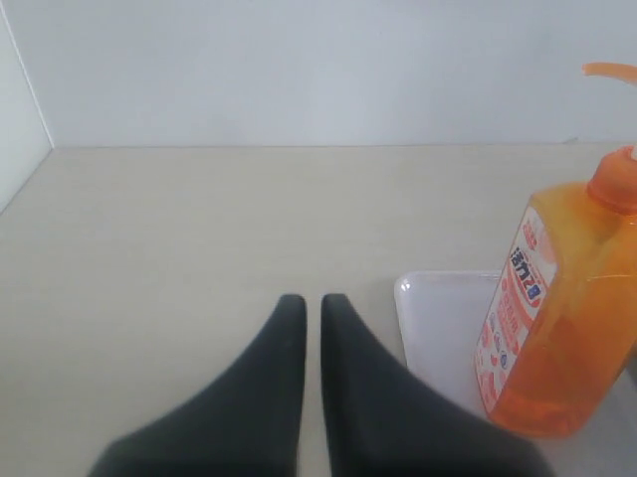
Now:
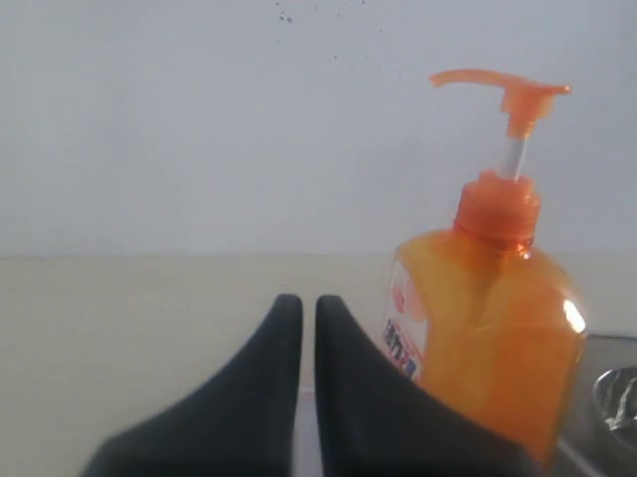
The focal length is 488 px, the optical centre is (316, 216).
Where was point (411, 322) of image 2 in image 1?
[541, 260]
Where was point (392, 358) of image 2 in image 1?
[517, 276]
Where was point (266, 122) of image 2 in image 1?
[392, 20]
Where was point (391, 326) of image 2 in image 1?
[519, 253]
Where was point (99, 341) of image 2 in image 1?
[261, 223]
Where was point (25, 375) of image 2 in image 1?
[215, 248]
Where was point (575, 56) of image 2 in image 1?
out of view
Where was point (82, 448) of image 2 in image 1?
[269, 306]
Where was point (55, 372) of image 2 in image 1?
[235, 247]
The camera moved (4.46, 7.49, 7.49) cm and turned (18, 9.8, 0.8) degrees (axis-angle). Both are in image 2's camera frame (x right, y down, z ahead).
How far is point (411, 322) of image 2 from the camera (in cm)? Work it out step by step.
Match in image 1: (541, 260)
Lens distortion: small
Corrected for the turn = (541, 260) rotated by (-18, -9.8, -0.8) degrees = (461, 414)
Disparity in y = 414 - 322 = 92 px
Pixels from centre = 414 - 216 = 198 px
Depth = (focal length × move down - pixels from centre × move ahead) / disparity = (488 × 7.49 - 198 × 7.49) / 92 = (3655.12 - 1483.02) / 92 = 2172.1 / 92 = 23.6 cm
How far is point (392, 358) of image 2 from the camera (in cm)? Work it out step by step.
Match in image 1: (517, 276)
Lens distortion: small
Corrected for the turn = (517, 276) rotated by (-18, -9.8, -0.8) degrees = (440, 433)
Disparity in y = 433 - 358 = 75 px
Pixels from centre = 433 - 216 = 217 px
Depth = (focal length × move down - pixels from centre × move ahead) / disparity = (488 × 7.49 - 217 × 7.49) / 75 = (3655.12 - 1625.33) / 75 = 2029.79 / 75 = 27.1 cm
